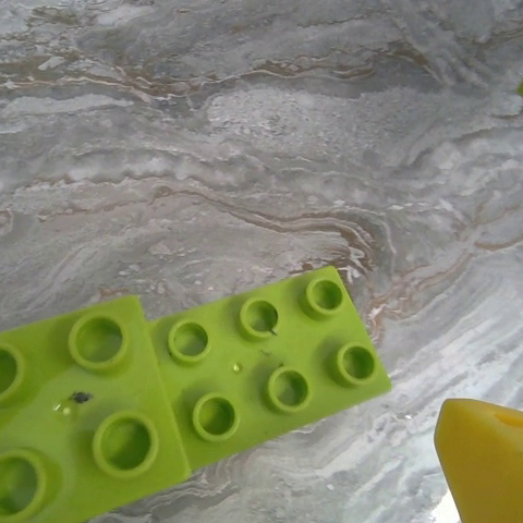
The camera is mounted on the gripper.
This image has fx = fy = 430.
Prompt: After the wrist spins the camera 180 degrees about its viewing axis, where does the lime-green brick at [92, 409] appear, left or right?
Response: right

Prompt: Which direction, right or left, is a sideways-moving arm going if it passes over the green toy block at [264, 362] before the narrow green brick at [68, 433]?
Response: left

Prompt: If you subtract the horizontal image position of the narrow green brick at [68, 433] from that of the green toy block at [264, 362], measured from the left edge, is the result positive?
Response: yes

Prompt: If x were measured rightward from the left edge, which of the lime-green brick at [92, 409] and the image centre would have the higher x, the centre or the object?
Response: the centre

